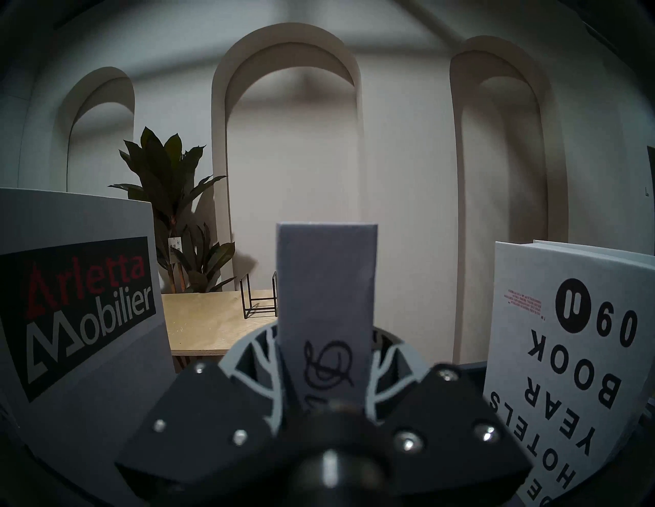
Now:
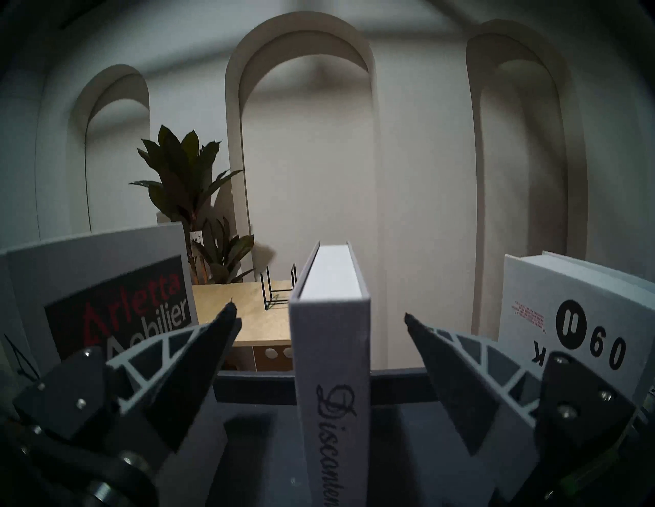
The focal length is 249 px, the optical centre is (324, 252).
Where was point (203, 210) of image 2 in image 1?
[183, 216]
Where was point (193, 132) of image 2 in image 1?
[176, 135]
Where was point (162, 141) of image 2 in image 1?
[144, 143]
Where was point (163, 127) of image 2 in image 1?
[146, 129]
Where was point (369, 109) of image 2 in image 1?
[354, 121]
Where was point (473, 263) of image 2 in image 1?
[455, 274]
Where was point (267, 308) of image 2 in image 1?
[246, 316]
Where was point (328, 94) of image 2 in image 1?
[314, 106]
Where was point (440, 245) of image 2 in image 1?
[422, 256]
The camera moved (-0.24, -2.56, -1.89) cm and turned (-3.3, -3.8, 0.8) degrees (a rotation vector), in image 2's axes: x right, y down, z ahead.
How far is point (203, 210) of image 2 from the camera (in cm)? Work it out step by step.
Same point in image 1: (183, 216)
Lens distortion: small
Without the rotation = (183, 216) rotated by (3.3, 3.8, -0.8) degrees = (202, 205)
Parallax in y = 205 - 210 = -5 px, too small to triangulate
Depth ≈ 132.0 cm
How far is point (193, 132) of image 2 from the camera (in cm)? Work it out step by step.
Same point in image 1: (176, 135)
Lens distortion: too large to triangulate
Depth ≈ 100.1 cm
